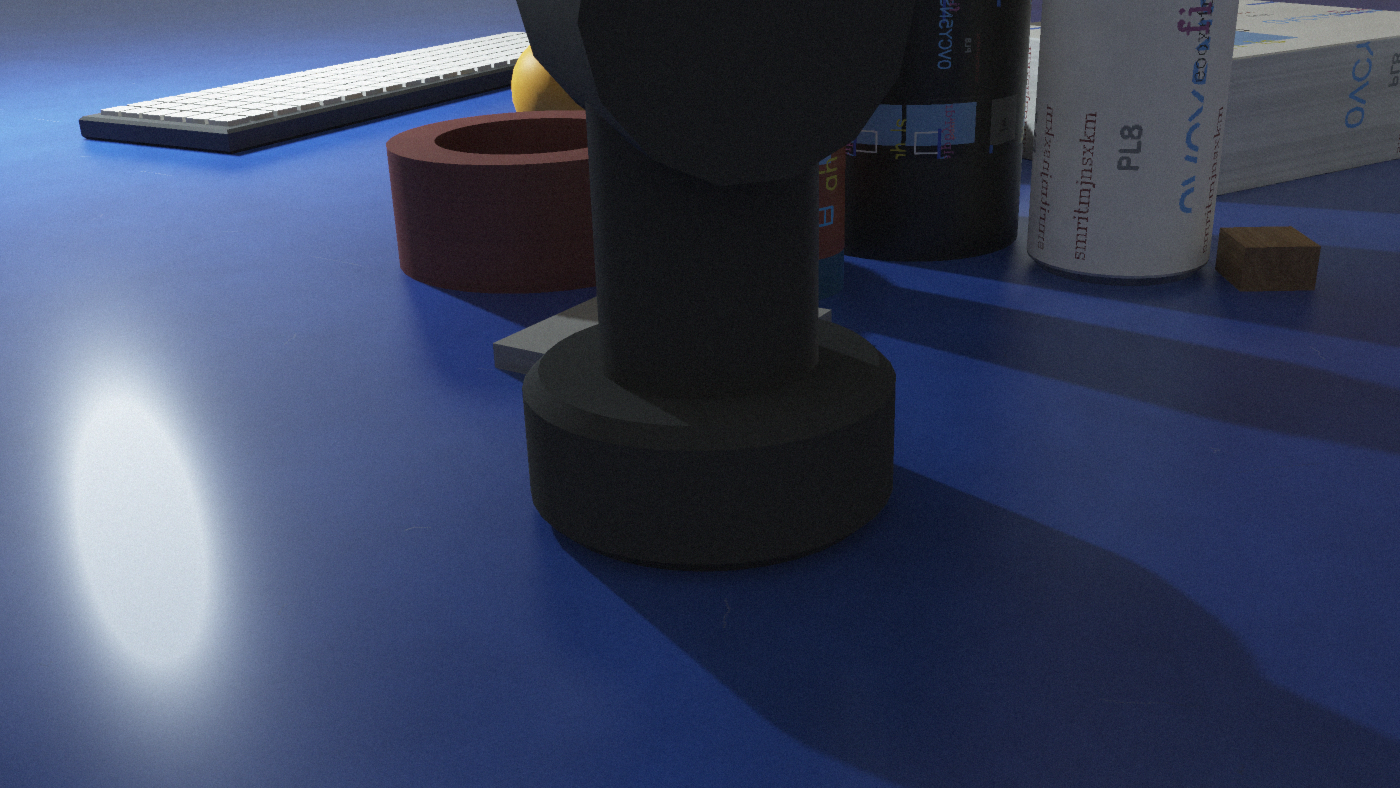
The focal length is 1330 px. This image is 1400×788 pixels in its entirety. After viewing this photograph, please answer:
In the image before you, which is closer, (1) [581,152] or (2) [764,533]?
(2) [764,533]

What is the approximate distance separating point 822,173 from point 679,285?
0.609ft

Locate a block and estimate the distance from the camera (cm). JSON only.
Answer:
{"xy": [1267, 258], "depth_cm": 46.4}

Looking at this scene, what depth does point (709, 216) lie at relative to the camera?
0.279m

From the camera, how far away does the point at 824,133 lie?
0.268 metres

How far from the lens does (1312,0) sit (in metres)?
1.352

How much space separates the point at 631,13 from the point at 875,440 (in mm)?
110

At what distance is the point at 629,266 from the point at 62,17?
5.081ft

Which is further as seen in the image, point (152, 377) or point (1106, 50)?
point (1106, 50)

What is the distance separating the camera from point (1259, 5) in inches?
30.16

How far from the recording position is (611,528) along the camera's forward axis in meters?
0.292

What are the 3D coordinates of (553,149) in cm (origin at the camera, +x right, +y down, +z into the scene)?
(-6.2, -10.4, 56.6)

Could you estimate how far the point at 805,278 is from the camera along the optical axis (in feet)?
0.975

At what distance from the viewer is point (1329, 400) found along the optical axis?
374 millimetres

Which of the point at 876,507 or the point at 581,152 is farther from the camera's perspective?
the point at 581,152

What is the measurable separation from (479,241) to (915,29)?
0.580ft

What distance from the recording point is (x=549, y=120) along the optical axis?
0.562 metres

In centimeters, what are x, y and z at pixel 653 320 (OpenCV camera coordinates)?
(-1.0, -1.6, 29.1)
